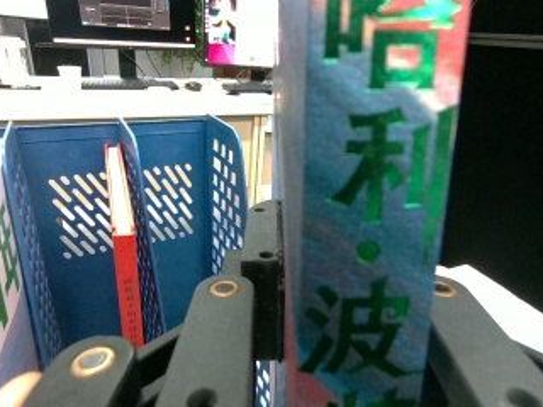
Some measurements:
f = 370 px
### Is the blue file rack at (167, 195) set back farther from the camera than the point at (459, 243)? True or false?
False.

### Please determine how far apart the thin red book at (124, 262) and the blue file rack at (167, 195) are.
19.2 cm.

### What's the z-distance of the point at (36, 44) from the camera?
333.3 cm.

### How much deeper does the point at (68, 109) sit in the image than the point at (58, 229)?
89.2 cm.

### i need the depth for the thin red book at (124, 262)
20.4 cm.

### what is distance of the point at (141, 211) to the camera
29.3 cm.

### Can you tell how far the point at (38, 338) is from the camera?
25.7 cm.

